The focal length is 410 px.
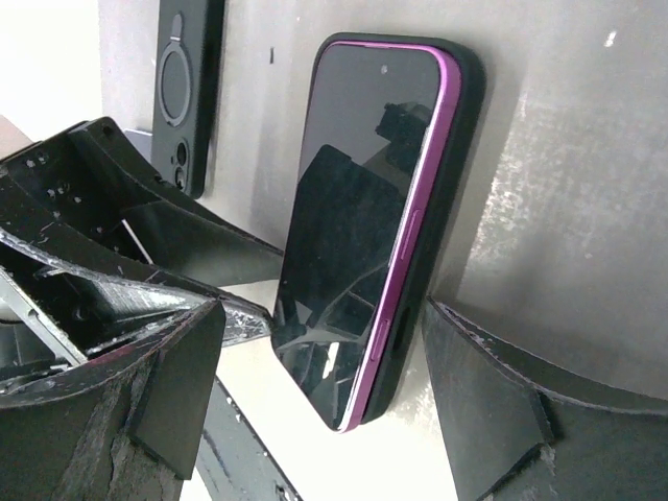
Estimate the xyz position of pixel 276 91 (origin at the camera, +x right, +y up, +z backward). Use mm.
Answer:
(-31, 86, -216)

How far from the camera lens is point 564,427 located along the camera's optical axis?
0.061m

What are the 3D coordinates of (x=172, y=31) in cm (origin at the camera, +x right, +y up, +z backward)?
(-11.0, 15.2, -27.7)

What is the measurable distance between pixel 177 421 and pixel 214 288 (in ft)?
0.263

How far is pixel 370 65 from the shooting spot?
13.7cm

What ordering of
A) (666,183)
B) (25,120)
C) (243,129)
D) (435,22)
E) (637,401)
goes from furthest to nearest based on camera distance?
1. (25,120)
2. (243,129)
3. (435,22)
4. (666,183)
5. (637,401)

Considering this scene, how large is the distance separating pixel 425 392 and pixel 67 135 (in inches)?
7.72

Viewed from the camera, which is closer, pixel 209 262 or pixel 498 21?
pixel 498 21

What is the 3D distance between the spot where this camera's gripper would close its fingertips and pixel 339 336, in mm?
18

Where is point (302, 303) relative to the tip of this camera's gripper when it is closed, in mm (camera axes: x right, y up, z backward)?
(-10, -2, -32)

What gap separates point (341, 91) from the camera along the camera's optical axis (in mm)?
150

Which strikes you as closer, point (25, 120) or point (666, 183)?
point (666, 183)

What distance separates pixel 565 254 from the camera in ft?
0.368

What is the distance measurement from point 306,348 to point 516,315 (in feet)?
0.297

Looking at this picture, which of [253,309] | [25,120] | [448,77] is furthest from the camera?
[25,120]

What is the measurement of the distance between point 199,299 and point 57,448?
4.45 inches

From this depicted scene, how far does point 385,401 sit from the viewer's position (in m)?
0.166

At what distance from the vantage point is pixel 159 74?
11.81 inches

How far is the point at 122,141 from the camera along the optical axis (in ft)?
0.667

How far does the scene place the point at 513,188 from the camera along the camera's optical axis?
4.80 inches

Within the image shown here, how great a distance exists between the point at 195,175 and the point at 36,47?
17.16 inches

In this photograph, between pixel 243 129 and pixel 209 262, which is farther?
pixel 243 129

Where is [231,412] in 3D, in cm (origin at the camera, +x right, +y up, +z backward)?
(-7.7, -12.0, -30.6)

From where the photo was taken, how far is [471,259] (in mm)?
135

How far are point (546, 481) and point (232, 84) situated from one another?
0.253 metres

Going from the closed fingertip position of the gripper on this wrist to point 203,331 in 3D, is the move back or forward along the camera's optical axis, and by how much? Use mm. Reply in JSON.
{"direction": "back", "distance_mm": 25}

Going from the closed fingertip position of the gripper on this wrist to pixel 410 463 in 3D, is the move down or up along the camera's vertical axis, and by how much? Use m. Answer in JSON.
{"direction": "down", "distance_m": 0.066}
